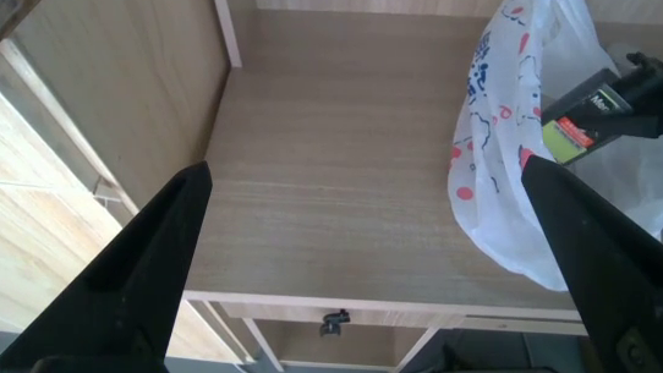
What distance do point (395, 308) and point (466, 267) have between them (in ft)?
0.27

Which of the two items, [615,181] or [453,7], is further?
[453,7]

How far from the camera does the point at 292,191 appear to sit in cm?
45.4

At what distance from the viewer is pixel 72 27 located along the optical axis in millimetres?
269

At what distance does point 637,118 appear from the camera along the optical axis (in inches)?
14.08

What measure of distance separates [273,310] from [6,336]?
1044 millimetres

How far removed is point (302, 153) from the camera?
19.11 inches

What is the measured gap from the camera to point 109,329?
0.241ft

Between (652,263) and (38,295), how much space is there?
74.6cm

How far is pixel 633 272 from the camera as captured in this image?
0.08 meters

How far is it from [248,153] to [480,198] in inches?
10.39

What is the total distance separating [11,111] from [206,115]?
27.2 centimetres

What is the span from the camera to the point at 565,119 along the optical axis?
15.83 inches

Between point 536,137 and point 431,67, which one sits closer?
point 536,137

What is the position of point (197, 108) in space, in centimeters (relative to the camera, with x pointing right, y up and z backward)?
(-16.1, 9.4, -48.3)

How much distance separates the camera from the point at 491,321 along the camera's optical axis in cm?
49.1

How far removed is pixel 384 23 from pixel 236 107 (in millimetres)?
278

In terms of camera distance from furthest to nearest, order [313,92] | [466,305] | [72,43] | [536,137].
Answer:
[313,92], [466,305], [536,137], [72,43]

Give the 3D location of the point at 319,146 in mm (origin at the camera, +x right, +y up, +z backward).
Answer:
(-15, 49, -492)

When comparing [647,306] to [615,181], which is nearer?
[647,306]

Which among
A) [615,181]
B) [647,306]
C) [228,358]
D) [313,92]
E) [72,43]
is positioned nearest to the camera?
[647,306]

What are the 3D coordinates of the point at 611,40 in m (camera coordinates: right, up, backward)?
(0.426, 0.222, -0.620)

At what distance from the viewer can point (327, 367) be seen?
1005 millimetres
